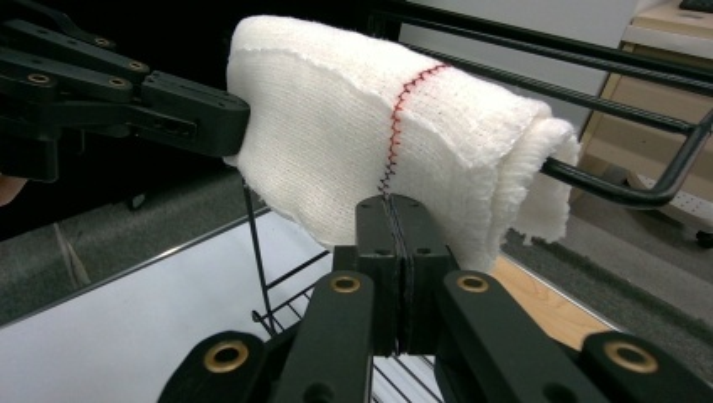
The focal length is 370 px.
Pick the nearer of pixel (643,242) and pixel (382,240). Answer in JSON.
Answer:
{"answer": "pixel (382,240)"}
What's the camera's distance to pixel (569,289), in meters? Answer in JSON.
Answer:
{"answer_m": 1.148}
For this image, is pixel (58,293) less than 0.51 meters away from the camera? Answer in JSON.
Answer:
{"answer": false}
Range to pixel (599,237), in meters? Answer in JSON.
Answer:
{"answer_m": 1.337}
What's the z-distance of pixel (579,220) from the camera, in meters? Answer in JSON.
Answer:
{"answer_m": 1.406}
